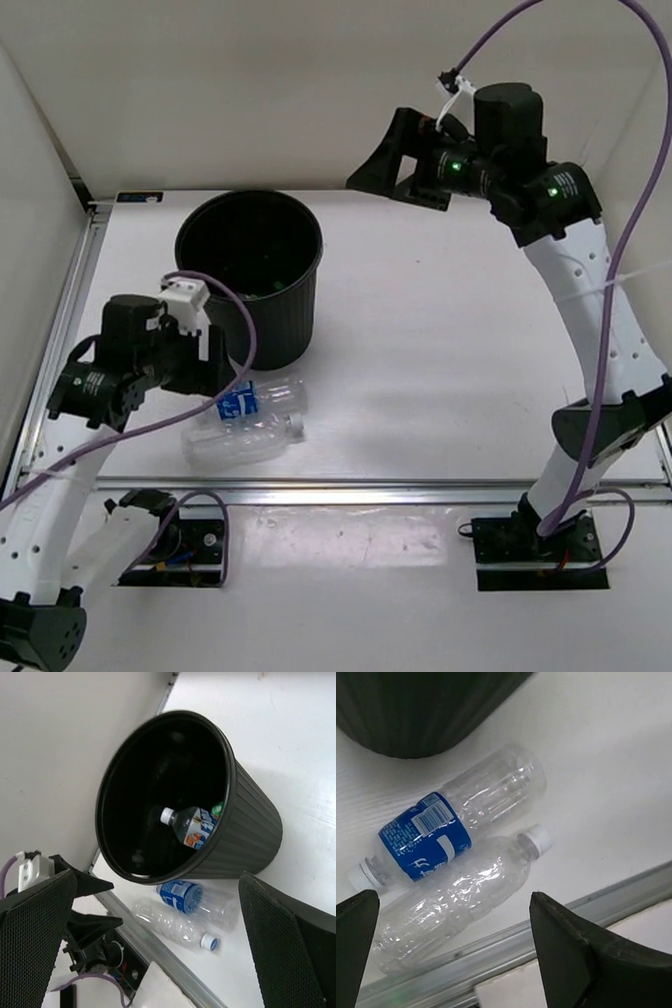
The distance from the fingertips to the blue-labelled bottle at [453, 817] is 139 mm.
